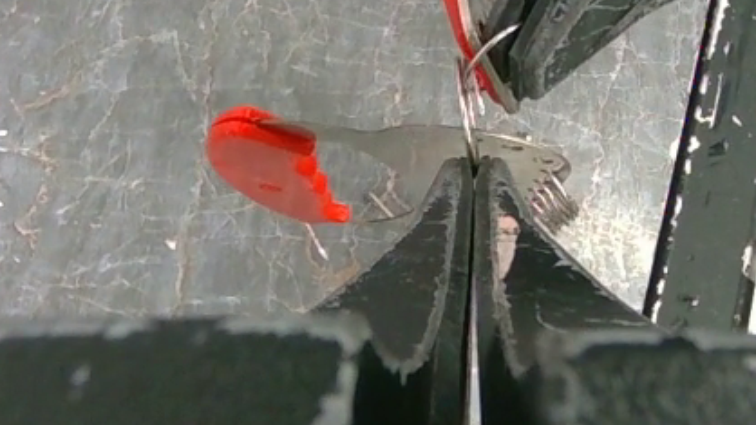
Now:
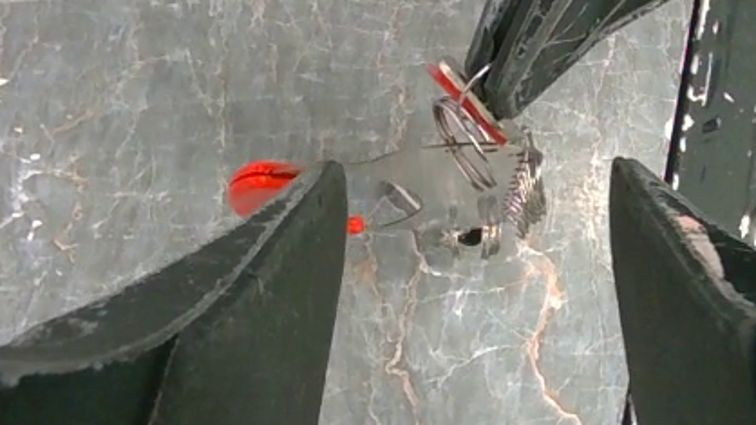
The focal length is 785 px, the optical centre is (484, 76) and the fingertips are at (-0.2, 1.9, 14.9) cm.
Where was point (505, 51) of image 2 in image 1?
[539, 11]
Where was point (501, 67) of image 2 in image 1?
[533, 31]
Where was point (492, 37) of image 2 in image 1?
out of view
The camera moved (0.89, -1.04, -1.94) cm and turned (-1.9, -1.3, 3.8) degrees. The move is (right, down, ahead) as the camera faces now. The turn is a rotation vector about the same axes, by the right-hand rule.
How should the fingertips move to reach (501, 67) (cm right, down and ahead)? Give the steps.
Match in image 1: (533, 31)
Lens distortion: small
Corrected for the turn = (533, 31) rotated by (1.9, 1.3, -3.8) degrees = (547, 1)
Parallax in y = 1 - 67 = -66 px
Pixels from centre = 1 - 76 = -75 px
Depth = (focal length * move down - pixels from centre * move ahead) / parallax = (785 * (-1.04) - (-75) * (-1.94)) / (-66) = (-816.4 - 145.5) / (-66) = -961.9 / (-66) = 14.6 cm
Right of the camera = (x - centre x) * depth / focal length = (501 - 484) * 14.6 / 785 = 0.3 cm
Down from the camera = (y - centre y) * depth / focal length = (67 - 76) * 14.6 / 785 = -0.2 cm
From the fingertips = (right, down, depth) - fingertips = (0.3, -0.2, 14.6) - (-0.2, 1.9, 14.9) = (0.5, -2.1, -0.3) cm
Between the fingers? maybe
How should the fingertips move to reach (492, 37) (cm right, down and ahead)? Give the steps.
Match in image 1: out of view, so can't triangulate
Depth by eye ≈ 15.3 cm
Right of the camera = (x - centre x) * depth / focal length = (492 - 484) * 15.3 / 785 = 0.2 cm
Down from the camera = (y - centre y) * depth / focal length = (37 - 76) * 15.3 / 785 = -0.8 cm
From the fingertips = (right, down, depth) - fingertips = (0.2, -0.8, 15.3) - (-0.2, 1.9, 14.9) = (0.4, -2.7, 0.4) cm
Between the fingers? no
